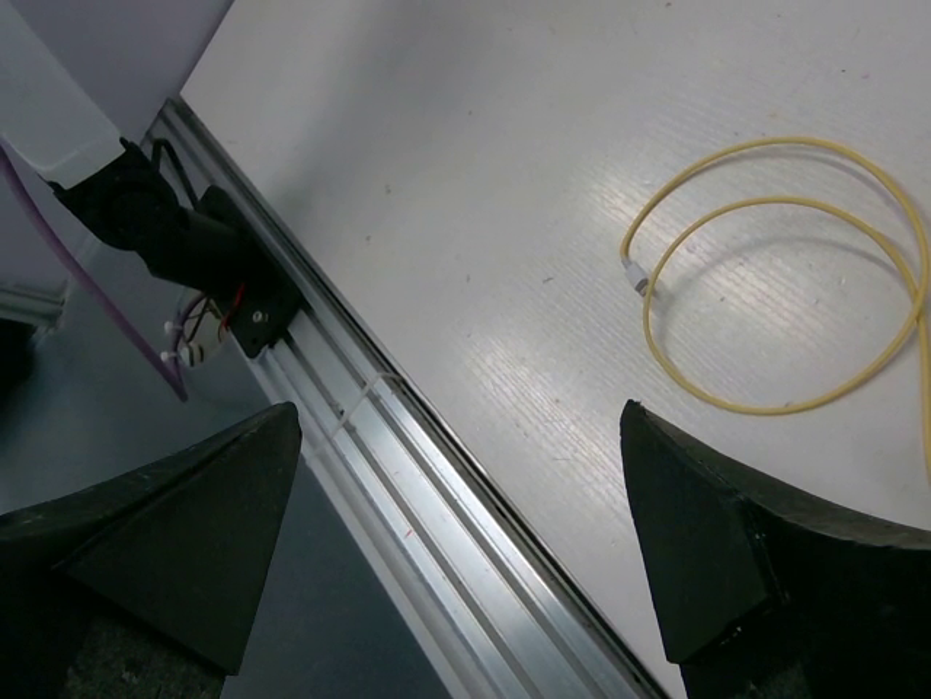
**Question:** Fingertips to the spot near (x=422, y=481): how far? Answer in a sentence.
**Answer:** The separation between the fingertips and the spot near (x=422, y=481) measures 224 mm.

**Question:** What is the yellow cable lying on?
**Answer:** a white tabletop

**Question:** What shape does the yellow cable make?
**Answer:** round loops

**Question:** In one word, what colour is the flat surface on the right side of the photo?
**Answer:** White

